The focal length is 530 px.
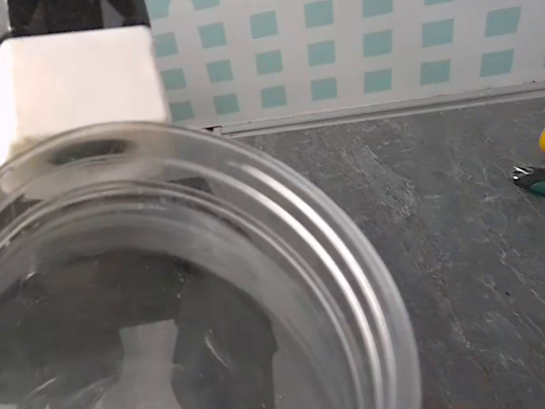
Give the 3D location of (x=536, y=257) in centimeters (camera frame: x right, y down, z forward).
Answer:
(19.0, 3.4, 51.0)

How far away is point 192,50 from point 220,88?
0.064 meters

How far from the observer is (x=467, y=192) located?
56.0cm

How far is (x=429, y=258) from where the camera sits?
516mm

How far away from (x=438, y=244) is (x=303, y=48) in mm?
269

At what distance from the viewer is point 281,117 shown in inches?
28.99

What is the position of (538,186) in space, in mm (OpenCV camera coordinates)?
(206, -18, 543)

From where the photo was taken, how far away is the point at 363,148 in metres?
0.614

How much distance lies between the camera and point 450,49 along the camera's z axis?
69.3 cm

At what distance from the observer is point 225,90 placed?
0.700m

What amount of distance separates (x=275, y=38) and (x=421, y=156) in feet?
0.669

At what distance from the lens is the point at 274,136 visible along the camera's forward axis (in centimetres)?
63.9

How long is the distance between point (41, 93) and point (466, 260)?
1.533ft

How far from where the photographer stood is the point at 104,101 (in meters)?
0.091

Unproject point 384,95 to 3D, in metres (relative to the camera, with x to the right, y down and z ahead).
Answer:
(0.127, -0.129, 0.729)

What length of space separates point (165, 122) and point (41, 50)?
0.026 m

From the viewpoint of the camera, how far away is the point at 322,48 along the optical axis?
2.213 ft
